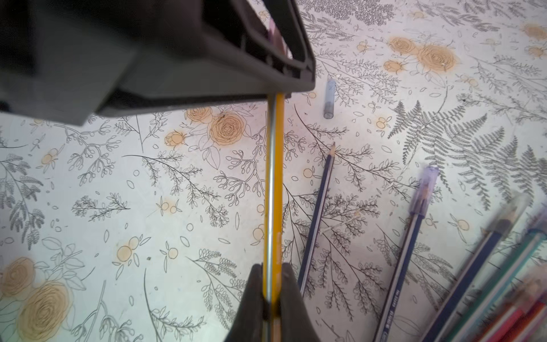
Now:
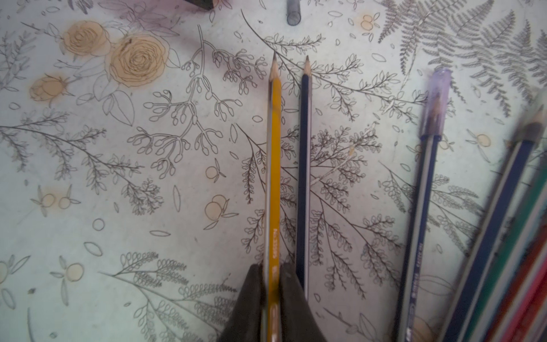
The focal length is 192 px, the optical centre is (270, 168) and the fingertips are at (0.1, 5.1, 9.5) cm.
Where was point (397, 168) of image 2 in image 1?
[389, 232]
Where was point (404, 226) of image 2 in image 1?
[389, 276]
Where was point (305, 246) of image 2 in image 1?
[315, 272]
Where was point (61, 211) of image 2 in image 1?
[171, 214]
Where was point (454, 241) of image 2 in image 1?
[427, 297]
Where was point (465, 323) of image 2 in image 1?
out of view
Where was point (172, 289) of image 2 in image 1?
[226, 279]
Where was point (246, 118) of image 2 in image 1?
[287, 176]
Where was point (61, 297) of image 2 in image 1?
[163, 266]
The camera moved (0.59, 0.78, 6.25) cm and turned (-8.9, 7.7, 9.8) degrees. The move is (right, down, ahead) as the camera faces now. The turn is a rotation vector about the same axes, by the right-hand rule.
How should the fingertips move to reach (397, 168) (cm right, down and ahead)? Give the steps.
Same point in image 1: (389, 232)
Lens distortion: small
Corrected for the turn = (389, 232) rotated by (8.9, -7.7, -9.8) degrees = (359, 180)
Shift in x = 359 - 397 = -38 px
Pixels from centre = 359 - 270 = 89 px
Depth = (focal length · move right - pixels from centre · move ahead) / shift = (192 · 0.59 - 89 · 6.25) / (-38) = (113.28 - 556.25) / (-38) = -442.97 / (-38) = 11.7 cm
Right of the camera = (x - centre x) · depth / focal length = (397 - 270) · 11.7 / 192 = 7.7 cm
Down from the camera = (y - centre y) · depth / focal length = (168 - 168) · 11.7 / 192 = 0.0 cm
Offset = (right, down, depth) - fingertips = (7.7, 0.0, 11.7) - (0.1, 5.1, 9.5) = (7.6, -5.1, 2.2) cm
Between the fingers? no
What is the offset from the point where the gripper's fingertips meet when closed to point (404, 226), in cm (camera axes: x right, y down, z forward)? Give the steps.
Same point in image 1: (389, 276)
Lens distortion: small
Corrected for the turn = (389, 276) rotated by (8.9, -7.7, -9.8) degrees = (362, 217)
Shift in x = 362 - 404 = -42 px
Pixels from centre = 362 - 270 = 92 px
Depth = (focal length · move right - pixels from centre · move ahead) / shift = (192 · 0.59 - 92 · 6.25) / (-42) = (113.28 - 575) / (-42) = -461.72 / (-42) = 11.0 cm
Right of the camera ≈ 7.7 cm
Down from the camera ≈ 3.1 cm
Offset = (right, down, depth) - fingertips = (7.7, 3.1, 11.0) - (0.1, 5.1, 9.5) = (7.6, -2.0, 1.5) cm
Between the fingers? no
